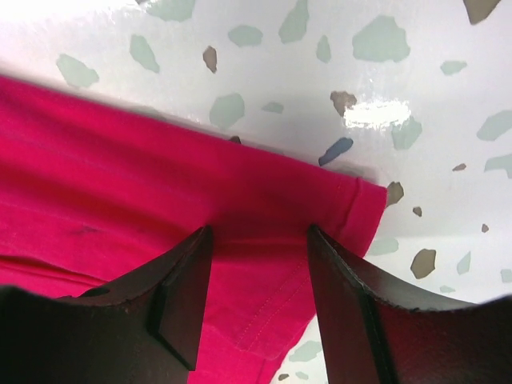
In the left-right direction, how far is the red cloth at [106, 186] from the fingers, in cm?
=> left by 7.0 cm
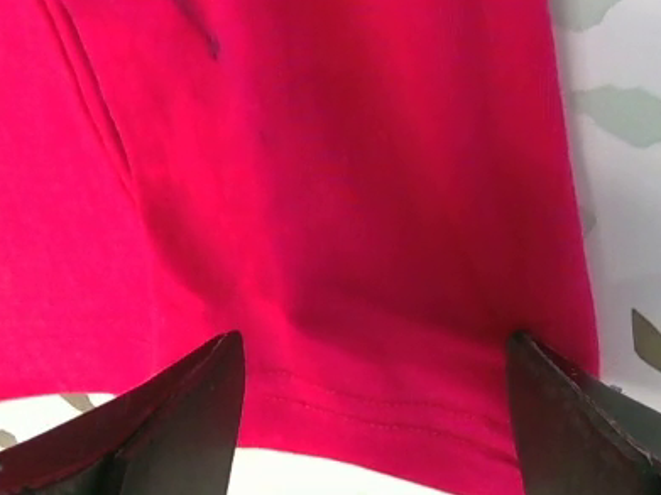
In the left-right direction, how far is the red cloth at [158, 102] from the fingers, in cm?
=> left by 4.7 cm
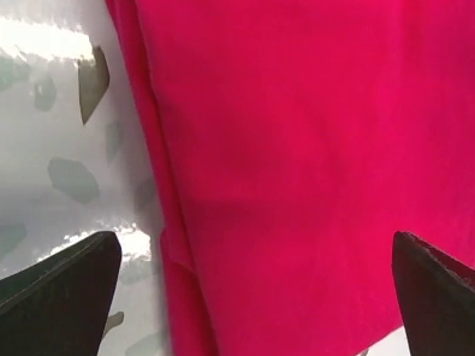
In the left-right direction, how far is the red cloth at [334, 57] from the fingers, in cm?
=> right by 3.1 cm
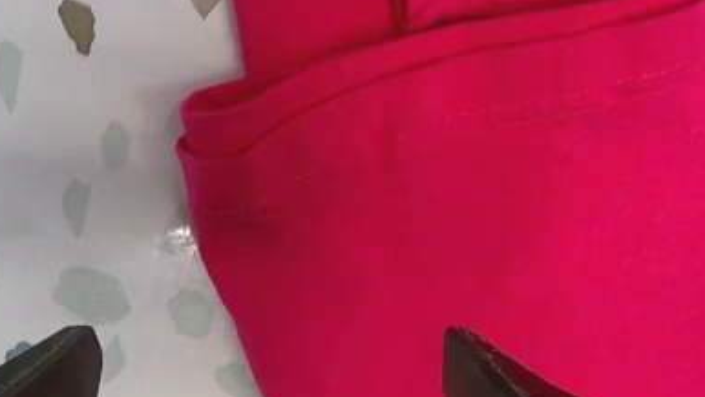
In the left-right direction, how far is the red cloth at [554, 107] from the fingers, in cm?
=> right by 7.3 cm
